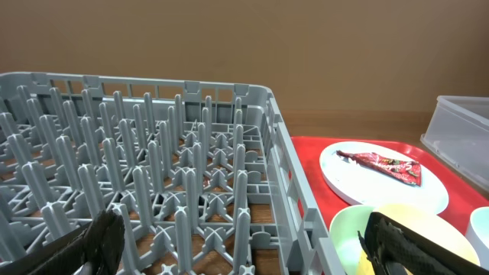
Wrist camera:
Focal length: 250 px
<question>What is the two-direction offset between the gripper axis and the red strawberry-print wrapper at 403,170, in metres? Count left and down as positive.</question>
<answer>[-0.265, 0.158]</answer>
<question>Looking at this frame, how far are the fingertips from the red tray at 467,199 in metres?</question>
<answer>0.446</answer>
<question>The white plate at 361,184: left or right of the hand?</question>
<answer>right</answer>
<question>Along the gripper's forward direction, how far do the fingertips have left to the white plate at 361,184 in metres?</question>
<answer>0.246</answer>
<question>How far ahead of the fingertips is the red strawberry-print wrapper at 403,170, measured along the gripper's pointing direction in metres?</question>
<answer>0.276</answer>
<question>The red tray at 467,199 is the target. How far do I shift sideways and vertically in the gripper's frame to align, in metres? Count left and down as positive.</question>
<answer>[-0.342, 0.178]</answer>
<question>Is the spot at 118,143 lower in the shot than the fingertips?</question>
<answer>no</answer>
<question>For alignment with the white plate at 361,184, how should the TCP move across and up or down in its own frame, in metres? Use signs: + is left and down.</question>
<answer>[-0.182, 0.164]</answer>
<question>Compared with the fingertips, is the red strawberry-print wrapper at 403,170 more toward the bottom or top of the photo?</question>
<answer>top</answer>
